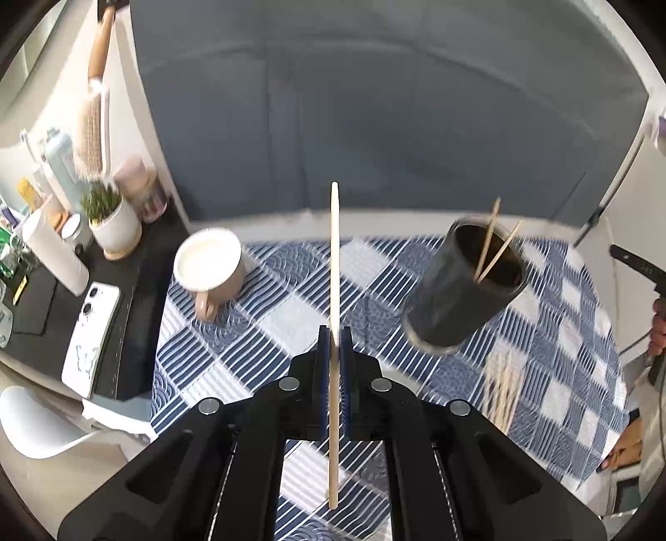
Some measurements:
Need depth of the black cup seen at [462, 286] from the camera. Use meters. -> Approximately 0.226m
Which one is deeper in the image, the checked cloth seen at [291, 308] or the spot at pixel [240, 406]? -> The checked cloth seen at [291, 308]
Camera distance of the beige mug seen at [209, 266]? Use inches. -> Approximately 12.3in
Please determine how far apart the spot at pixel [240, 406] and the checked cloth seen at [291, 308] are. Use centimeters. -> Approximately 29.0cm
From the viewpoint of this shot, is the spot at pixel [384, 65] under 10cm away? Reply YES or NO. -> NO
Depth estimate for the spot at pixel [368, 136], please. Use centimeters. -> Approximately 34.7cm
